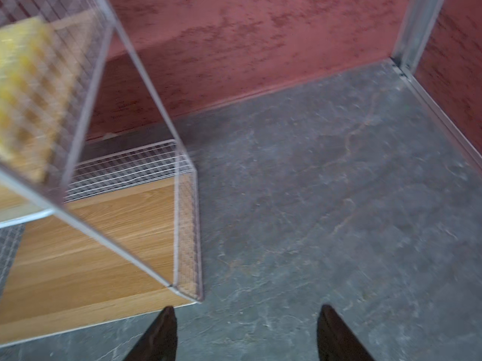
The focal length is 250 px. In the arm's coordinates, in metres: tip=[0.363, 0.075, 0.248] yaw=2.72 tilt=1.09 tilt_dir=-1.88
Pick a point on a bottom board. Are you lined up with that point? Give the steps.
Bottom board: pixel (73, 287)
Going straight down, the gripper lands at: (283, 351)
Offset right in the image ≈ -0.282 m
Offset up in the image ≈ 0.074 m
Image right, in the arm's axes = (cos(yaw), sin(yaw)) = (cos(2.72), sin(2.72)) = (-0.912, 0.409)
Image up, in the arm's axes = (-sin(yaw), cos(yaw)) = (-0.409, -0.912)
Move = offset right × image right + offset up × image up = -0.282 × (-0.912, 0.409) + 0.074 × (-0.409, -0.912) = (0.227, -0.183) m
Goal = tip + move = (0.363, 0.075) + (0.227, -0.183) = (0.590, -0.108) m
Length of the move = √(0.227² + (-0.183)²) = 0.292 m
Lined up (within 0.02 m)? 0.292 ≥ 0.02, so no
